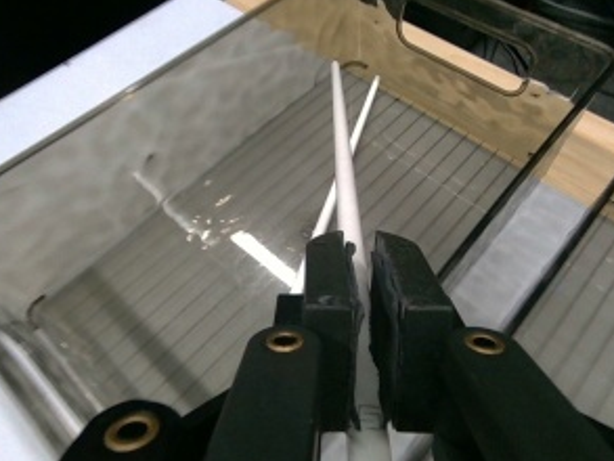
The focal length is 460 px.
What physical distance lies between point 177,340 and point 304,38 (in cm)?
18.6

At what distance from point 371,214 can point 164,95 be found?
122 millimetres

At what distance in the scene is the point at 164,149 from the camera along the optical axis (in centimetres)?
23.6

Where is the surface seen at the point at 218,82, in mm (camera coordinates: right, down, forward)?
(-46, -77, 240)

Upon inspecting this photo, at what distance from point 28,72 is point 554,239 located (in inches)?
14.56

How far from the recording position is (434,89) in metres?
0.28

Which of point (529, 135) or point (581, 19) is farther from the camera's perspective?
point (581, 19)

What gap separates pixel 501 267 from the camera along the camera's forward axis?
8.99 inches

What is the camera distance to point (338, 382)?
76 millimetres

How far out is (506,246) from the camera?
0.23m

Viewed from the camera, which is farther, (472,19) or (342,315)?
(472,19)

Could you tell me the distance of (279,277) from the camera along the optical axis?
23.0 cm

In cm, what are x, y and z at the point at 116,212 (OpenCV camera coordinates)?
(-9.8, -0.9, 23.5)

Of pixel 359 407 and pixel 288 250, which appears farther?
pixel 288 250

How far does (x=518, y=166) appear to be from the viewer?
263 millimetres

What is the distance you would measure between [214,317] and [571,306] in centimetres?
17.2

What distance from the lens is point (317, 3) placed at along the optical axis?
0.27 meters
